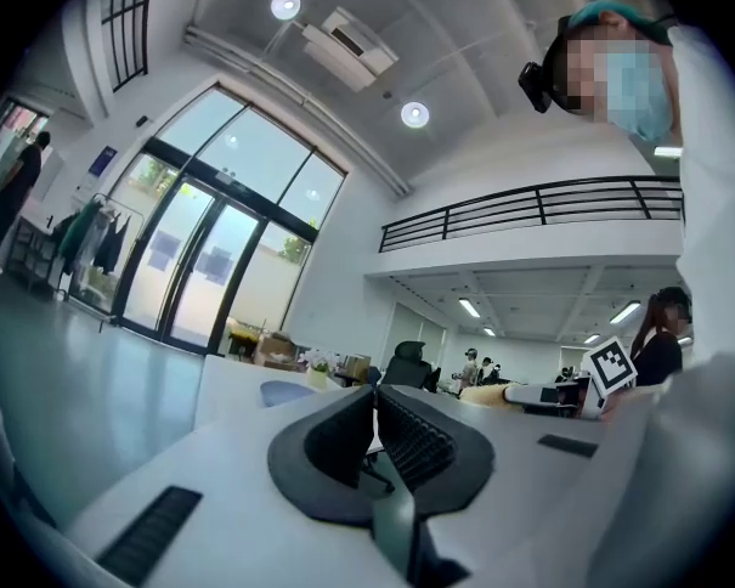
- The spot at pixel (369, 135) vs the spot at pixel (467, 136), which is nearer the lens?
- The spot at pixel (467, 136)
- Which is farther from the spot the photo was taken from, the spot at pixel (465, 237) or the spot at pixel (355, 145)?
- The spot at pixel (355, 145)
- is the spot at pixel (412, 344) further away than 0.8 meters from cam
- Yes
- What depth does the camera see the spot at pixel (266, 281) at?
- 2.84 meters
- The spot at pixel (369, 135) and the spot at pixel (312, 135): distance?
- 1.32 meters
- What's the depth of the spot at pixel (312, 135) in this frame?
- 2.98 meters
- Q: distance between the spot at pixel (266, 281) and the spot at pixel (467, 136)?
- 4.83 meters
